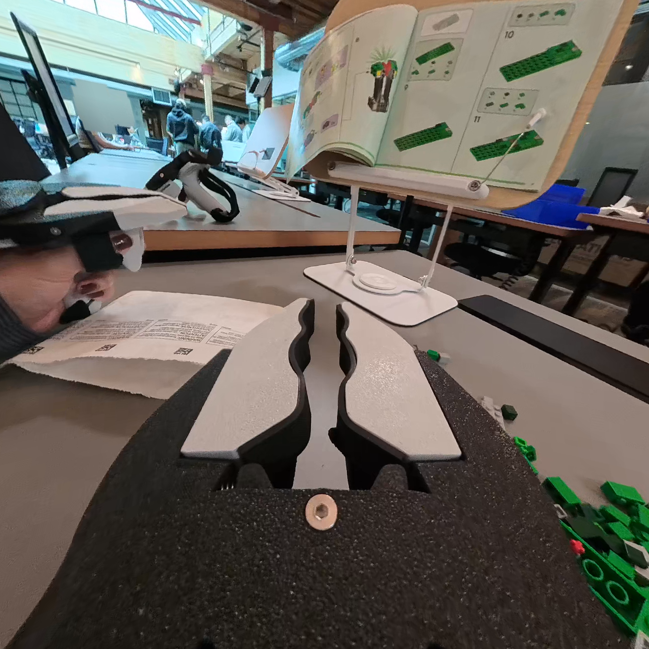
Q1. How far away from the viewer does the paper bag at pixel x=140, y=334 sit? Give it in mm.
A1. 220 mm

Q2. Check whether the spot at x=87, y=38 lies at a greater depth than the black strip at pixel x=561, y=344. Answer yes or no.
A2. Yes

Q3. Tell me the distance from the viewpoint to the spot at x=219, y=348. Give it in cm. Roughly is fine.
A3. 21 cm

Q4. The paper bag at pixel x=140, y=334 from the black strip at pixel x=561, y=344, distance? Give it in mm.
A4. 483 mm

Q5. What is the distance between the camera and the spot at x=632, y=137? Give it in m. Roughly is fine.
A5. 2.50 m

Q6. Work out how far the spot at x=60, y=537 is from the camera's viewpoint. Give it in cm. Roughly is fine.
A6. 13 cm

